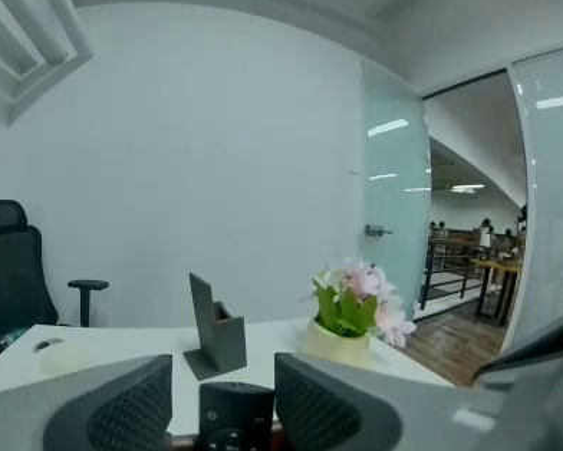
**Question:** Under 74cm from the camera, the spot at column 289, row 242?
**Answer:** No.

**Question:** Find the distance between the white table located at column 112, row 354 and the camera. Use centimetres.
**Answer:** 26.7

**Question:** How far does the spot at column 415, row 319 lie from the point of view of this shot in centimetres?
**Answer:** 228.7

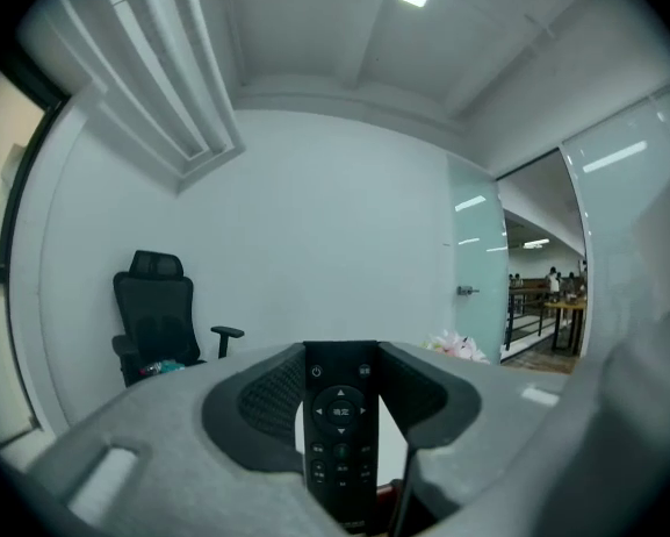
**Question:** Under 250cm from the camera, the spot at column 408, row 316?
**Answer:** Yes.

**Question:** Find the distance between the spot at column 396, row 109 and the camera. Use centimetres.
**Answer:** 143.4

**Question:** How far does the spot at column 405, row 203 lie from the point of view of this shot in centimetres?
**Answer:** 133.0

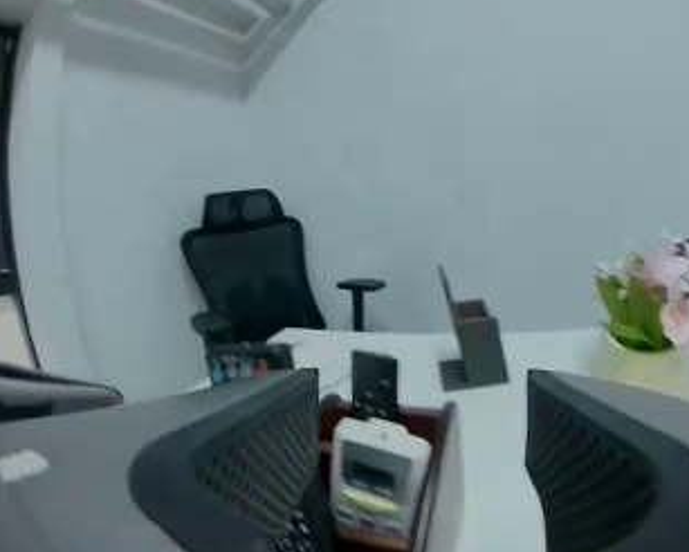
**Question:** Under 11cm from the camera, the white remote located at column 380, row 470?
**Answer:** No.

**Question:** Find the distance between the spot at column 676, row 274 and the camera. Use centimetres.
**Answer:** 22.9

**Question:** How far does the spot at column 218, row 281 lie from the point of view of this shot in centimetres?
**Answer:** 136.2

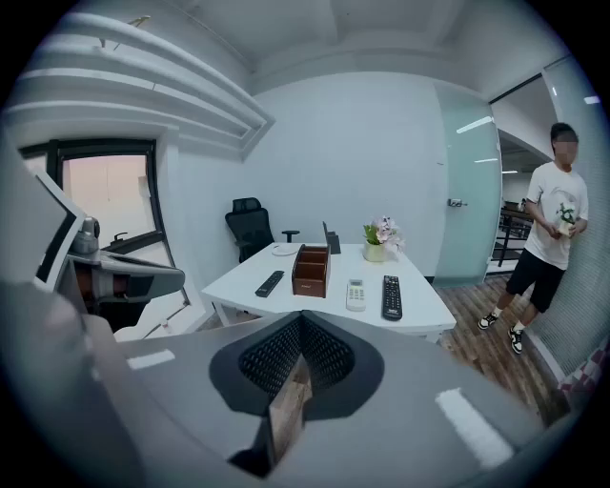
**Question:** Under 30cm from the camera, the white remote located at column 355, row 294?
**Answer:** No.

**Question:** Find the distance between the spot at column 432, row 296 and the camera. Use centimetres.
**Answer:** 33.1

**Question:** How far does the spot at column 346, row 309 lie from the point of view of this shot in centimetres?
**Answer:** 35.2

